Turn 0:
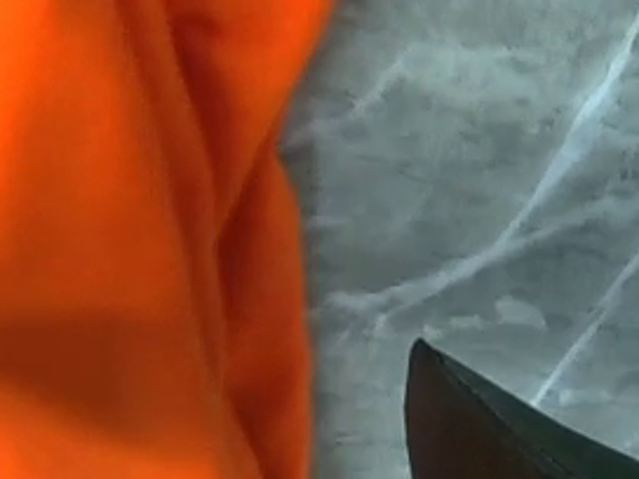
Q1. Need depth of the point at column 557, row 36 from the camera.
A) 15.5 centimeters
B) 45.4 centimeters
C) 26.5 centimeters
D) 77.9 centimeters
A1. A) 15.5 centimeters

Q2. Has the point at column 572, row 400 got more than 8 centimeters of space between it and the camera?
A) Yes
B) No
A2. A) Yes

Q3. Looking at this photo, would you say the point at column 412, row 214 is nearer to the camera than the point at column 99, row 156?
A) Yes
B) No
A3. B) No

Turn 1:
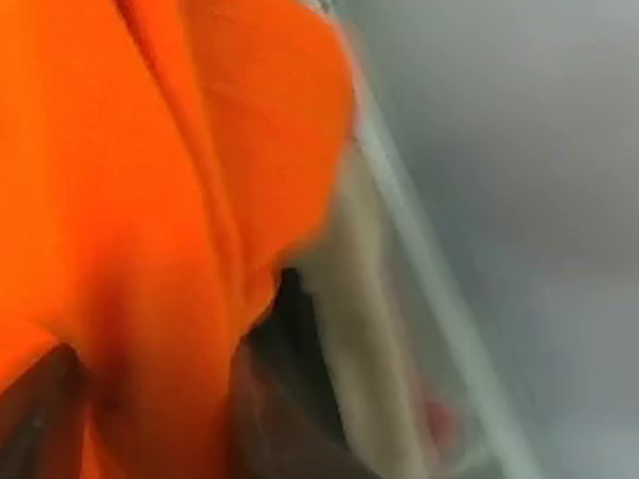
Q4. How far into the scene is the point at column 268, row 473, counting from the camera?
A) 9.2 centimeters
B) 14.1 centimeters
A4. A) 9.2 centimeters

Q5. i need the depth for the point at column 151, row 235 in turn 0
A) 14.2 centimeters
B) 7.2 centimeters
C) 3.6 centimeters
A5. A) 14.2 centimeters

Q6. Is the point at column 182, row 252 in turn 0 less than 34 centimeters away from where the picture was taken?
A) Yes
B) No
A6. A) Yes

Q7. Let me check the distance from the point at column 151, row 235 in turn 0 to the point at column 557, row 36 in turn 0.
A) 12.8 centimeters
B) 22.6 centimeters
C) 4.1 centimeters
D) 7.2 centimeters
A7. D) 7.2 centimeters

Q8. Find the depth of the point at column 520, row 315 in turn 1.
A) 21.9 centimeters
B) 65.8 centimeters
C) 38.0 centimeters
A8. C) 38.0 centimeters

